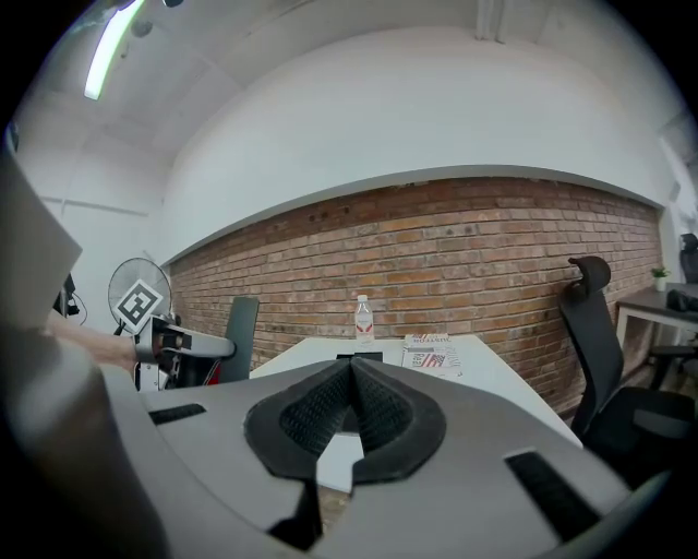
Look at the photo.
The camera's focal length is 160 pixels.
1. Work out how far the spot at pixel (x=393, y=131) is from the spot at pixel (x=353, y=351). I need it in mm. Format: JSON
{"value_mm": 941}
2. I need to know: is the spot at pixel (x=418, y=216) nearer the camera than the spot at pixel (x=445, y=365) is? Format: JSON
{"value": false}
3. the depth at the spot at pixel (x=353, y=351), in mm? Format: JSON
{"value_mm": 640}
4. What's the range from the camera to the spot at pixel (x=329, y=290), in mm? Format: JSON
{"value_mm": 807}
5. I'd like to know how much farther the spot at pixel (x=235, y=251) is than the spot at pixel (x=393, y=131) from where the camera is. I need it in mm. Format: JSON
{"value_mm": 485}
6. How far do you reckon the spot at pixel (x=418, y=216) is from the spot at pixel (x=235, y=251), in mm? Format: JSON
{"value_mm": 1189}
7. The spot at pixel (x=269, y=226) is how far from the camera, in mm? Format: JSON
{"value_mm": 927}
